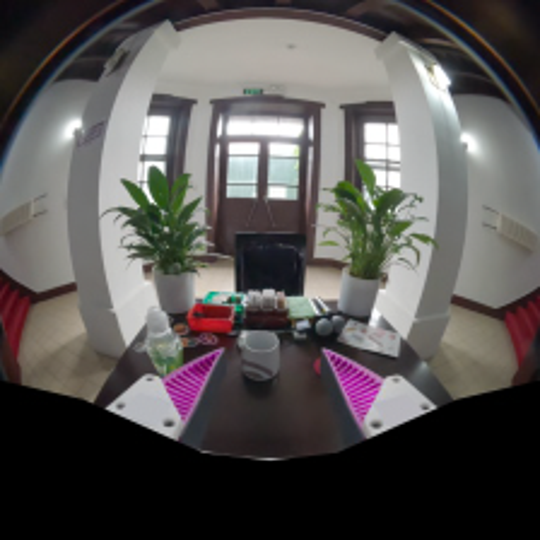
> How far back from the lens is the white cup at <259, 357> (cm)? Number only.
43.5
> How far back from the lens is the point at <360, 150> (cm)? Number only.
310.6
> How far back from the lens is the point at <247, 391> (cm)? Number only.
41.9
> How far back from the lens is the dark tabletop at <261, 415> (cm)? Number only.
35.4
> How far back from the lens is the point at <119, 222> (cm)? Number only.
113.0
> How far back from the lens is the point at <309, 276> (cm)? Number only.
330.7
